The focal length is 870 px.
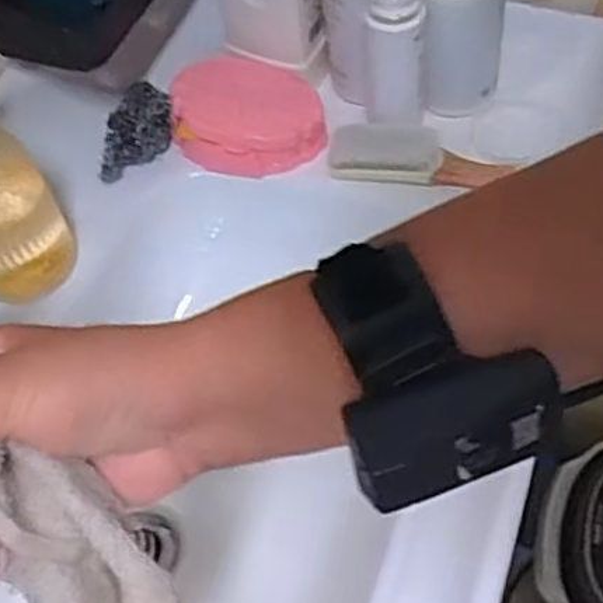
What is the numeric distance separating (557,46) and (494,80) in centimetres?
6.9

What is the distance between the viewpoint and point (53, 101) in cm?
69.7

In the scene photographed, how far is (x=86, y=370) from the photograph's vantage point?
0.962ft

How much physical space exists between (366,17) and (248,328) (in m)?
0.398

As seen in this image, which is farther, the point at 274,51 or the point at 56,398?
the point at 274,51

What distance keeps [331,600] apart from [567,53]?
0.478 m

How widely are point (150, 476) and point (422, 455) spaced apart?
10.1 centimetres

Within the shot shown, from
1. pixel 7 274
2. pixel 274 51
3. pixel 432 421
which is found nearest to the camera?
pixel 432 421

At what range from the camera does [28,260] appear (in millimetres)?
647

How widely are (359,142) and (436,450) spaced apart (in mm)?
445

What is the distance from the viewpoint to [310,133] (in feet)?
2.268

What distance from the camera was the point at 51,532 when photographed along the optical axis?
293 millimetres

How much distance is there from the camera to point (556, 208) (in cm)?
29.9

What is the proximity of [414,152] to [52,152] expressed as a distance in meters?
0.287

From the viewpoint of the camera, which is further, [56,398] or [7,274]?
[7,274]

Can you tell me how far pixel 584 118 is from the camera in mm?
722

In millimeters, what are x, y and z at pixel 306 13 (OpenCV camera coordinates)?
(4, -226, 680)

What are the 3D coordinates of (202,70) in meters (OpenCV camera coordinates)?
(-0.079, -0.184, 0.692)

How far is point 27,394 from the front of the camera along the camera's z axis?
28.6 cm

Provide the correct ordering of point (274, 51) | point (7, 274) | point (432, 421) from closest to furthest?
1. point (432, 421)
2. point (7, 274)
3. point (274, 51)

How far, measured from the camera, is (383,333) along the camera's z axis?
0.972 ft

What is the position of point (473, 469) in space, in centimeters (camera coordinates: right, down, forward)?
(5.4, 5.3, 27.1)

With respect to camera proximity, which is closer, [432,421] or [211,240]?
[432,421]
